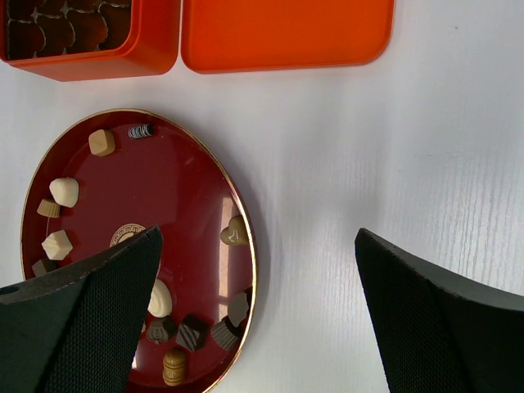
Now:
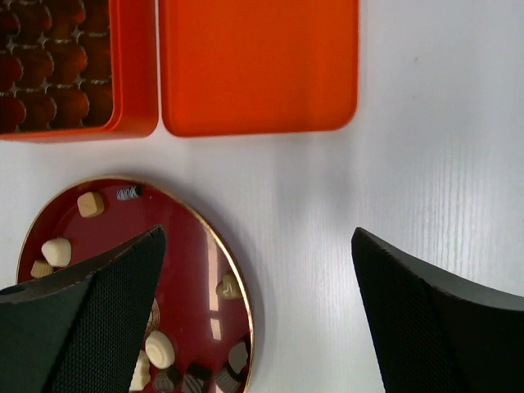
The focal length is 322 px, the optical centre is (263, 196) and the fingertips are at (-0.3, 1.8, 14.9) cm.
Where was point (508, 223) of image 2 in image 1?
out of view
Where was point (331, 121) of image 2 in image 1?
[360, 53]
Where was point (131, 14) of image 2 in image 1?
out of view
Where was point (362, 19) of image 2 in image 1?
out of view
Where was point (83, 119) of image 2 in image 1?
[100, 44]
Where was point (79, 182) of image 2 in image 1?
[91, 115]
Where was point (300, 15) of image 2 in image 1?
out of view
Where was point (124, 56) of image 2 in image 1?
out of view
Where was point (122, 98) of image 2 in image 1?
[140, 20]
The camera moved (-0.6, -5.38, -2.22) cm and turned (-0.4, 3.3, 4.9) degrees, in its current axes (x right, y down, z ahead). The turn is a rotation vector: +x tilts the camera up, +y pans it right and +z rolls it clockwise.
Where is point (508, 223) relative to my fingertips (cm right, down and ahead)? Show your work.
Match in image 1: out of view, so can't triangulate
Estimated depth ≈ 24.1 cm
Right of the camera ≈ 18.7 cm
Down from the camera ≈ 2.1 cm
Offset = (right, down, depth) − fingertips = (18.7, 2.1, 24.1) − (-0.3, 1.8, 14.9) = (19.0, 0.3, 9.2) cm
If I closed now, would that point be between the fingertips? no
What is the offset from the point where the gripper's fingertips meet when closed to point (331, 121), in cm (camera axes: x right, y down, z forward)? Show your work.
Match in image 1: (360, 53)
Lens distortion: small
Without the rotation = (360, 53) rotated by (0.4, -3.3, -4.9) degrees = (328, 45)
Parallax in y = 45 − 121 = -76 px
Pixels from centre = 45 − 196 = -151 px
Depth = (focal length × move down − pixels from centre × move ahead) / parallax = (322 × (-5.38) − (-151) × (-2.22)) / (-76) = (-1732.36 − 335.22) / (-76) = -2067.58 / (-76) = 27.2 cm
Right of the camera = (x − centre x) × depth / focal length = (331 − 263) × 27.2 / 322 = 5.7 cm
Down from the camera = (y − centre y) × depth / focal length = (121 − 196) × 27.2 / 322 = -6.3 cm
Offset = (right, down, depth) − fingertips = (5.7, -6.3, 27.2) − (-0.3, 1.8, 14.9) = (6.0, -8.1, 12.3) cm
If I closed now, would that point be between the fingertips? no
